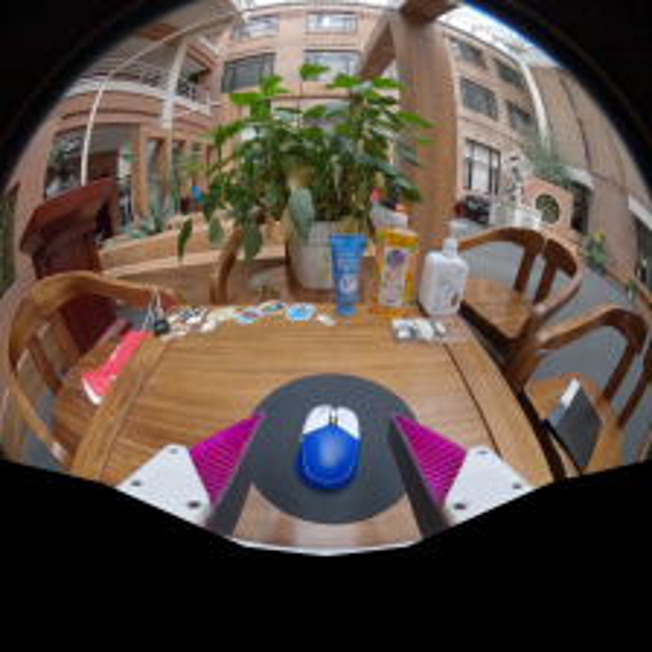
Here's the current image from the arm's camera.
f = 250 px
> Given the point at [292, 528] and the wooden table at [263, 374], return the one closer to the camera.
the point at [292, 528]
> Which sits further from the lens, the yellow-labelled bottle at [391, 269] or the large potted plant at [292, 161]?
the large potted plant
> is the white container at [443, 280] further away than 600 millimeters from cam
no
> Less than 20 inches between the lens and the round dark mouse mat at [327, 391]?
yes
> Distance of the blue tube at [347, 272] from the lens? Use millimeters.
approximately 465 millimeters
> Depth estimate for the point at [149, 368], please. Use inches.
approximately 14.3 inches
